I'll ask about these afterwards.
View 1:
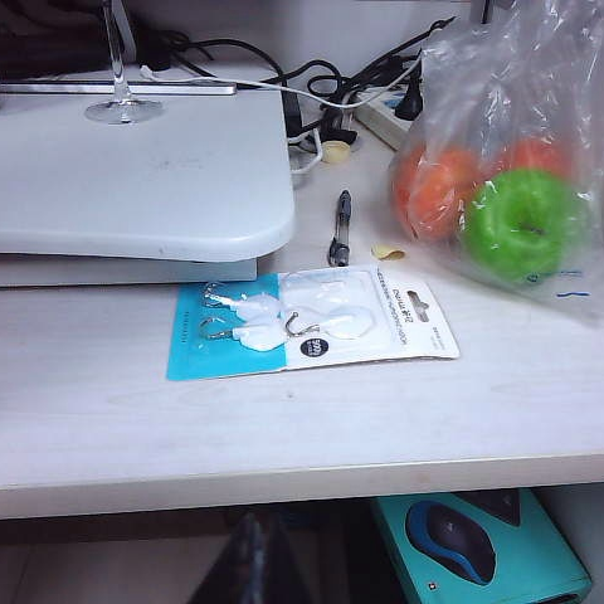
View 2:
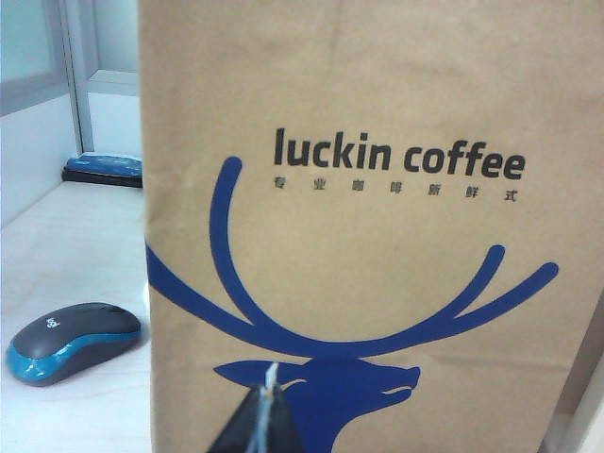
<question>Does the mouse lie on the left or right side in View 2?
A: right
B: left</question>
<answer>B</answer>
